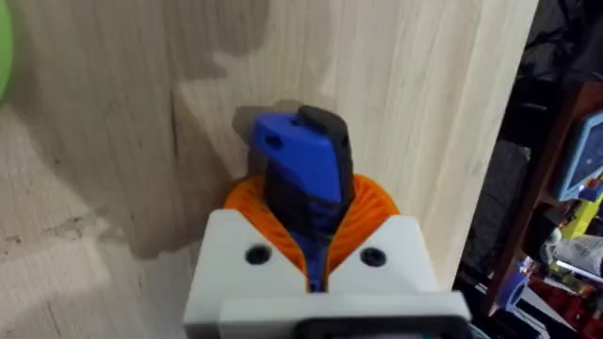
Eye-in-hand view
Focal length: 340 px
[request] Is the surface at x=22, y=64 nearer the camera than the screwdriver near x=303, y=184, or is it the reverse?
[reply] The surface at x=22, y=64.
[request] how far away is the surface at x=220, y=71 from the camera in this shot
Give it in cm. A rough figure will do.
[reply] 16 centimeters.
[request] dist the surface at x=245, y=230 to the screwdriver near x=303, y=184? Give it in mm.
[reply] 34 millimeters.
